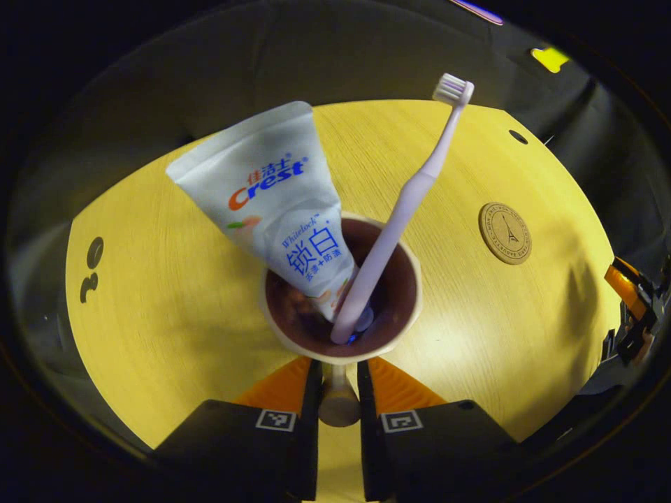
Looking at this photo, what's the depth of the spot at <423, 125> (inches)?
About 11.5 inches
From the camera's point of view, is the round cork coaster at <505, 232> or the spot at <432, 314> farther away?
The round cork coaster at <505, 232>
Does the spot at <519, 316> sit beyond the 3.5 inches mark from the camera? (Y/N)
Y
